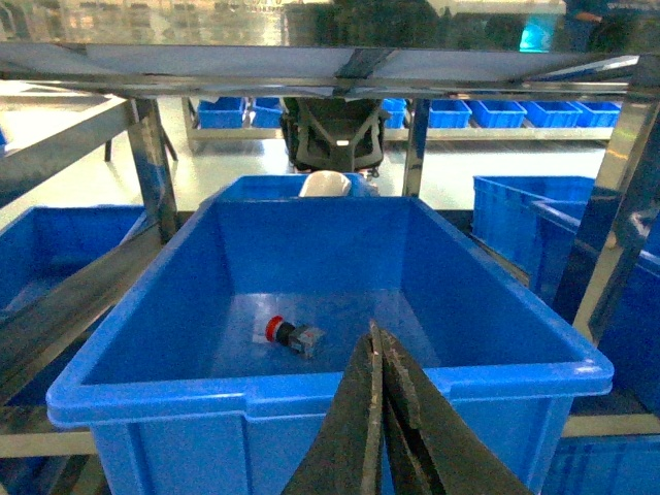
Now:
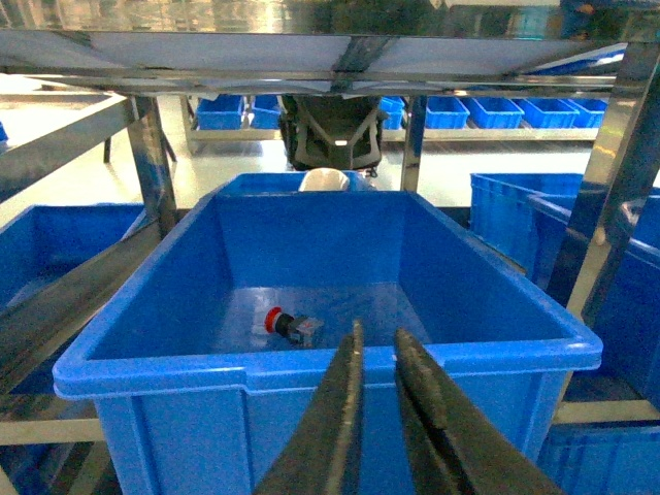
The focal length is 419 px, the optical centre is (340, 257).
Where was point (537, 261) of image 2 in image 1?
[542, 267]
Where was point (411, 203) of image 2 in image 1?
[414, 210]
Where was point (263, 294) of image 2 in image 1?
[264, 300]
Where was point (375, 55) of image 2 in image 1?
[378, 63]
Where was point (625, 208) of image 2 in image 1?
[636, 220]
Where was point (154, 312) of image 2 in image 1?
[152, 327]
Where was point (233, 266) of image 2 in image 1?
[234, 272]
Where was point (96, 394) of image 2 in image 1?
[92, 421]
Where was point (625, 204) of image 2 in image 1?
[636, 215]
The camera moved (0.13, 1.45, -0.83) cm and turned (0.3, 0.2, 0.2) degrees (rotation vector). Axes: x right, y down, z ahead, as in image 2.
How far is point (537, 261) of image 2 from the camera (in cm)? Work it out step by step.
Same point in image 1: (542, 267)
Lens distortion: small
Corrected for the turn = (542, 267) rotated by (-0.3, -0.2, -0.2) degrees = (540, 268)
Parallax in y = 268 − 261 = 7 px, too small to triangulate
Depth by eye ≈ 72.2 cm
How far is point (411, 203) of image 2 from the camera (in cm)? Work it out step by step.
Same point in image 1: (414, 210)
Lens distortion: small
Corrected for the turn = (414, 210) rotated by (-0.3, -0.2, -0.2) degrees = (412, 212)
Parallax in y = 212 − 203 = 9 px, too small to triangulate
Depth by eye ≈ 68.8 cm
